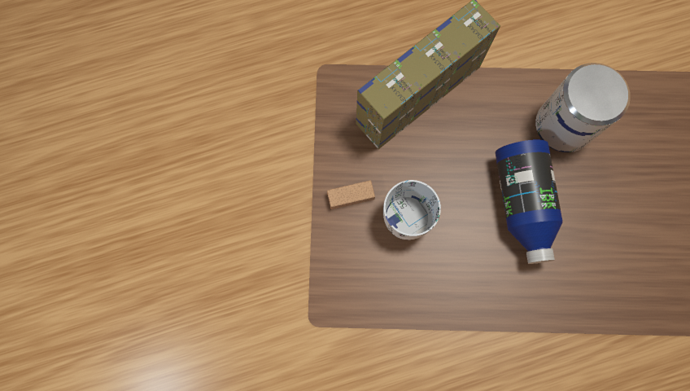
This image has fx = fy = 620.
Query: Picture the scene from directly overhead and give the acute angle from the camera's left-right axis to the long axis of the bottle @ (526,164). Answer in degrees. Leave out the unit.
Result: 84
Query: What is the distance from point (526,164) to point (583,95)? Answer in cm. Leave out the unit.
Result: 9.6
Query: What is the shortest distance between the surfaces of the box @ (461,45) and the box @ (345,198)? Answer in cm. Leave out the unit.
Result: 4.5
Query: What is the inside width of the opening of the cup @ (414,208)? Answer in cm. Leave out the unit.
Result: 6.1
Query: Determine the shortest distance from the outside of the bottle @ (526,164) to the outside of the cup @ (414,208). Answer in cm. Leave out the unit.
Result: 8.2
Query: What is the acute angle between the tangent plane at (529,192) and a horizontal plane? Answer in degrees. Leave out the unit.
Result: 18
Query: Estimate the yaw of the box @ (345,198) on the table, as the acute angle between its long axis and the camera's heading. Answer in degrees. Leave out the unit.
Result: 77
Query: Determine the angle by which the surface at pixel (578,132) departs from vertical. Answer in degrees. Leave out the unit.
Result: 0
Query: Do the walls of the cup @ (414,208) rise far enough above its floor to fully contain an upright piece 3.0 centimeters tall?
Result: Yep
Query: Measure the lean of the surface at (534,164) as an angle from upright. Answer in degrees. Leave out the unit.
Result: 86
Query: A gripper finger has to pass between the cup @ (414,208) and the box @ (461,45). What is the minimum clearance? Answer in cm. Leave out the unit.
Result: 6.2
